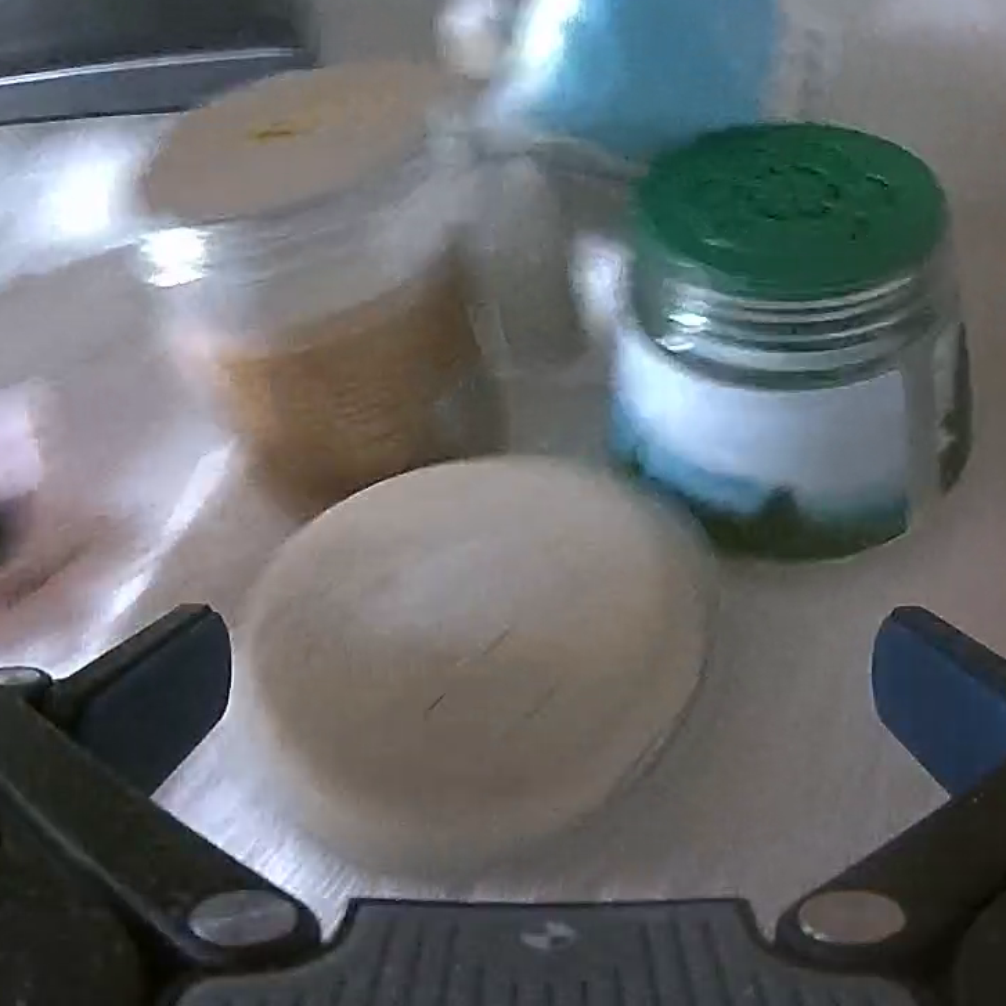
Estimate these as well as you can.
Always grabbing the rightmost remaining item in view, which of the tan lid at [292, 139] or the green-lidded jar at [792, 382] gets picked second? the tan lid
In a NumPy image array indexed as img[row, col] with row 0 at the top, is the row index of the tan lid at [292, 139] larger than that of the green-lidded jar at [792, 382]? no
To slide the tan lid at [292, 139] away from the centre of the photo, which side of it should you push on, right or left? right
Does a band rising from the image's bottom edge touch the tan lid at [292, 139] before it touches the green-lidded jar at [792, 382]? no
